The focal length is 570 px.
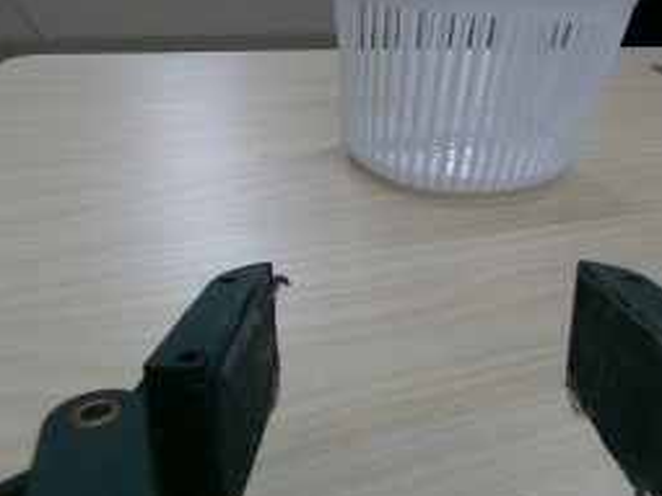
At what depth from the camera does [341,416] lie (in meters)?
0.16

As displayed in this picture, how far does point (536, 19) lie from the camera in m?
0.22

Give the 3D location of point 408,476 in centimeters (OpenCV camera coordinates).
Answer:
(2.1, 6.0, 14.4)

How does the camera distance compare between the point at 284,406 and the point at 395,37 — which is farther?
the point at 395,37

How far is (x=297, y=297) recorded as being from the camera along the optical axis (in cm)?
20.4

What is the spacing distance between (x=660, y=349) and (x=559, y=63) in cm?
20.0

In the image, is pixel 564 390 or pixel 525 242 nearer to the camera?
pixel 564 390

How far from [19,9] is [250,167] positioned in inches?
54.83

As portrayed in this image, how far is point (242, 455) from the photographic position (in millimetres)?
81

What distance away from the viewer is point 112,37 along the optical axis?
1.48 m

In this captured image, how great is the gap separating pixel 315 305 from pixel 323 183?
0.10 m

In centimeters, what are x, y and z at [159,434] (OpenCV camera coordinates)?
(-2.1, 2.3, 7.1)

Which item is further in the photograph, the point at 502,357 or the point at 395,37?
the point at 395,37

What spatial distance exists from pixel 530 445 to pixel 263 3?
5.092 feet

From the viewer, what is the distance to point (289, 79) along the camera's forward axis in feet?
1.36

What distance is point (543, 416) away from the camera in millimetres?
161

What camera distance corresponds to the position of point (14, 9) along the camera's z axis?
54.73 inches

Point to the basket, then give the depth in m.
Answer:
(481,68), 0.232 m
